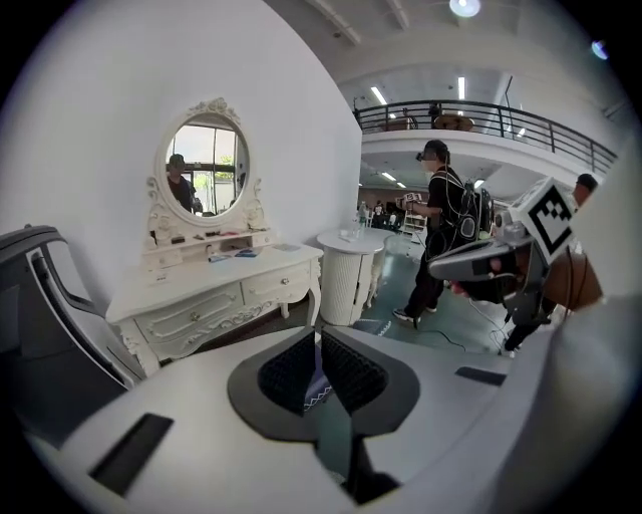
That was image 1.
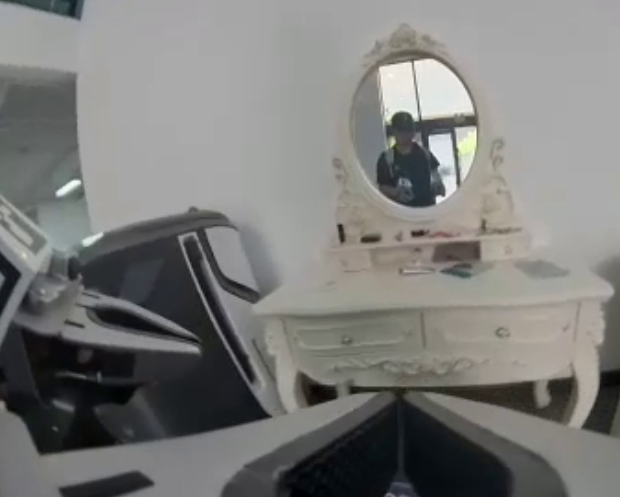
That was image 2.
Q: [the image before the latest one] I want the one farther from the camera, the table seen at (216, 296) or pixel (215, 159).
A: pixel (215, 159)
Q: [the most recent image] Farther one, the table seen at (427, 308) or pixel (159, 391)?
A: pixel (159, 391)
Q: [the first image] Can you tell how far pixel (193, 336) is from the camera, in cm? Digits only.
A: 41.9
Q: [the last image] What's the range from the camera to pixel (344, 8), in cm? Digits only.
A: 87.6
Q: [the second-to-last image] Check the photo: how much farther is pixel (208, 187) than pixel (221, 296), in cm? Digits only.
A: 17.6
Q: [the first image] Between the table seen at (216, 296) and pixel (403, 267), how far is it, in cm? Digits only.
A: 301.4
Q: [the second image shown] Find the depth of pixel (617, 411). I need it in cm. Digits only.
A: 51.3
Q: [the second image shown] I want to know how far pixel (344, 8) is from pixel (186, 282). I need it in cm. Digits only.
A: 109.7
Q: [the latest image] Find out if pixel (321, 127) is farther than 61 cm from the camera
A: Yes.
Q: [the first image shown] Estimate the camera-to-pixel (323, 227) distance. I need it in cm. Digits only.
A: 151.9
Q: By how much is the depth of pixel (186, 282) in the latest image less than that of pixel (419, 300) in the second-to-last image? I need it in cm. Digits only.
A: 39.8
